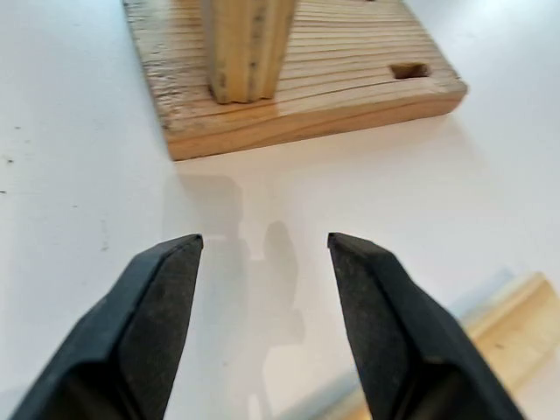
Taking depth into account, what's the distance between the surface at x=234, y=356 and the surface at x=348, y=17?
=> Approximately 234 mm
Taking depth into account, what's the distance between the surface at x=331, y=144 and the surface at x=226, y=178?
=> Approximately 75 mm
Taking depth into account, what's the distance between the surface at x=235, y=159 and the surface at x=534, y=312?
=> Approximately 185 mm
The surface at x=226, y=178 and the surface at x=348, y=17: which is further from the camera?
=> The surface at x=348, y=17
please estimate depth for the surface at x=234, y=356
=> Approximately 121 mm
